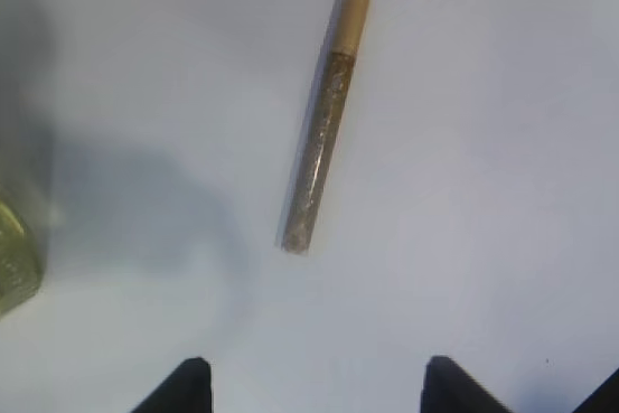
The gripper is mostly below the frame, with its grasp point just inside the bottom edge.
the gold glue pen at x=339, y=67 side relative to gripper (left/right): right
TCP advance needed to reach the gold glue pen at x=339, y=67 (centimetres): 18
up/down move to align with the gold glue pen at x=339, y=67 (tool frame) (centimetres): up: 6
